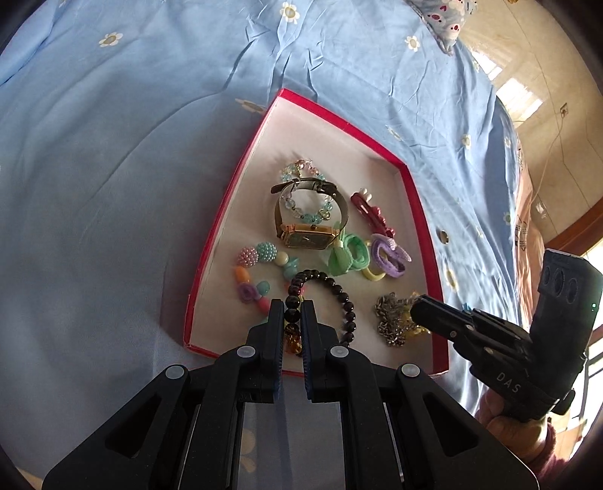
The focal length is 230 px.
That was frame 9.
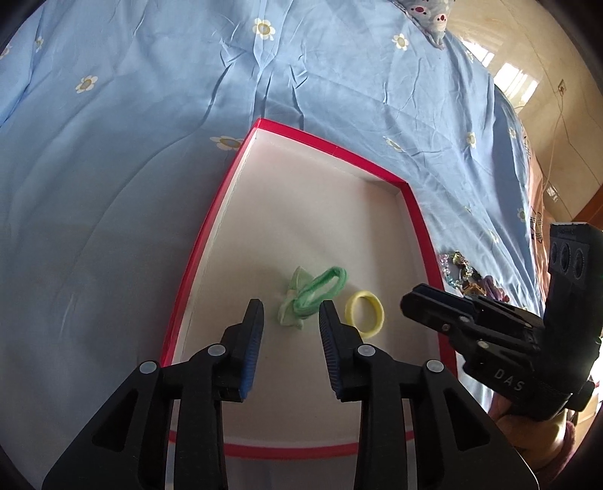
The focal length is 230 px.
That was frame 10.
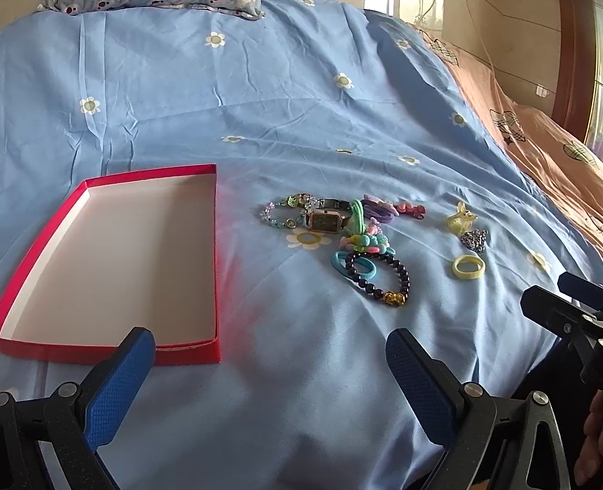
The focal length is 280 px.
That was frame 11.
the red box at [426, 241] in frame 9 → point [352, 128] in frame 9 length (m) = 0.172
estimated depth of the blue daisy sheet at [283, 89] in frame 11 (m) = 0.572
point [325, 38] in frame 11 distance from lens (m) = 0.596
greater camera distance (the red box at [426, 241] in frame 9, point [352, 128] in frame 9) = point [352, 128] in frame 9
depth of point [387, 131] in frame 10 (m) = 0.396
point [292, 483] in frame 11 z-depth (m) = 0.109
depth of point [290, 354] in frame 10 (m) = 0.136
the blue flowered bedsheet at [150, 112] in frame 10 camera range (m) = 0.230
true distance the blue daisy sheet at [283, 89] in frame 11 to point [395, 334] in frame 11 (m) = 0.615
